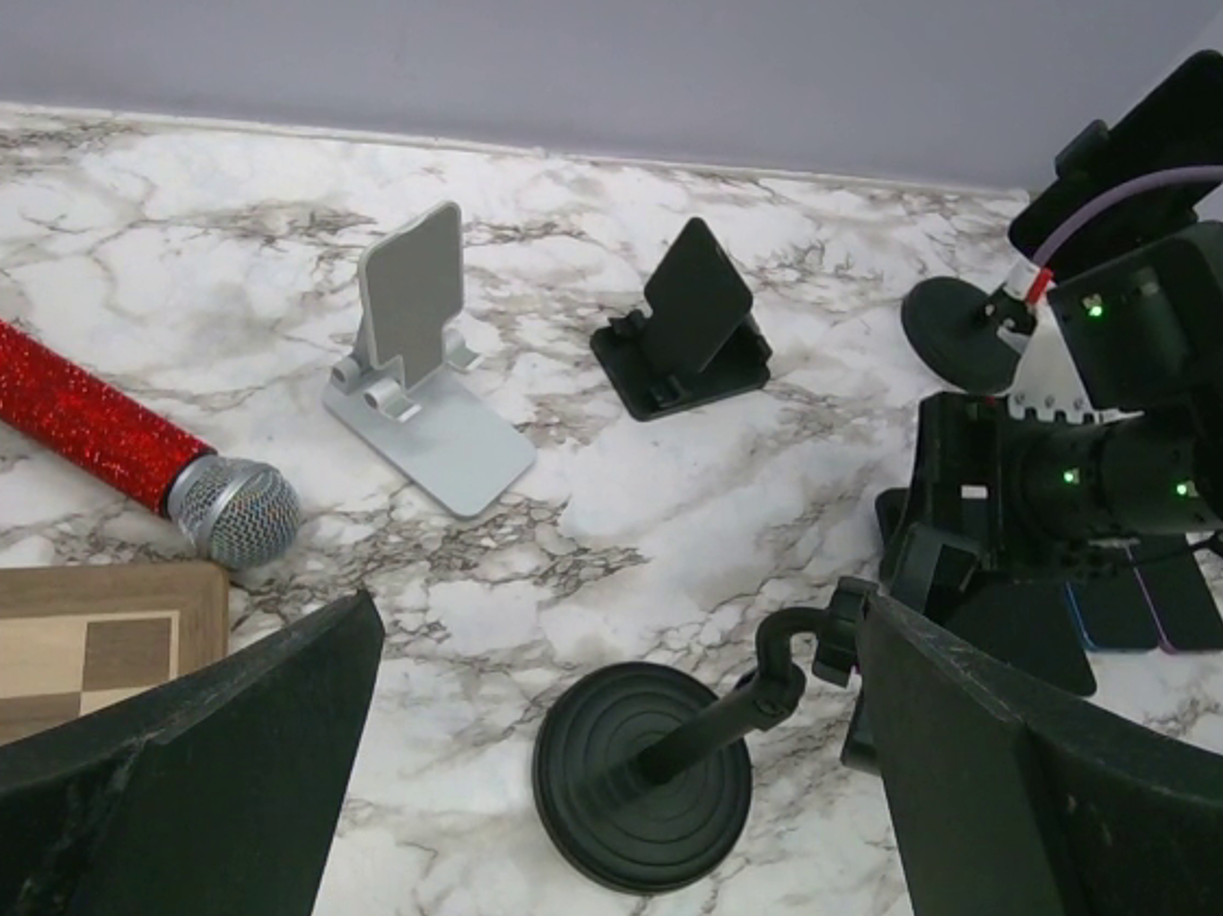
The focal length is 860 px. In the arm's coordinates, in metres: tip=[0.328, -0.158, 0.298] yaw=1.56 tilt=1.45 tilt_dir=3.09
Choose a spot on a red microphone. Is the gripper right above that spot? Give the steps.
Red microphone: pixel (233, 505)
Going straight down, the gripper lands at: (407, 879)
Error right in the image ≈ -0.103 m
Error up in the image ≈ 0.139 m
Image right, in the arm's axes = (cos(yaw), sin(yaw)) = (cos(1.56), sin(1.56)) = (0.011, 1.000)
Image up, in the arm's axes = (-sin(yaw), cos(yaw)) = (-1.000, 0.011)
Move = error right × image right + error up × image up = -0.103 × (0.011, 1.000) + 0.139 × (-1.000, 0.011) = (-0.140, -0.101) m
Target = tip + move = (0.328, -0.158) + (-0.140, -0.101) = (0.188, -0.259) m
Length of the move = √((-0.140)² + (-0.101)²) = 0.173 m
Lined up (within 0.02 m)? 0.173 ≥ 0.02, so no
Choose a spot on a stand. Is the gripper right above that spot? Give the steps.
Stand: pixel (397, 392)
Going straight down, the gripper lands at: (407, 879)
Error right in the image ≈ -0.045 m
Error up in the image ≈ 0.221 m
Image right, in the arm's axes = (cos(yaw), sin(yaw)) = (cos(1.56), sin(1.56)) = (0.011, 1.000)
Image up, in the arm's axes = (-sin(yaw), cos(yaw)) = (-1.000, 0.011)
Move = error right × image right + error up × image up = -0.045 × (0.011, 1.000) + 0.221 × (-1.000, 0.011) = (-0.221, -0.043) m
Target = tip + move = (0.328, -0.158) + (-0.221, -0.043) = (0.107, -0.201) m
Length of the move = √((-0.221)² + (-0.043)²) = 0.225 m
Lined up (within 0.02 m)? 0.225 ≥ 0.02, so no
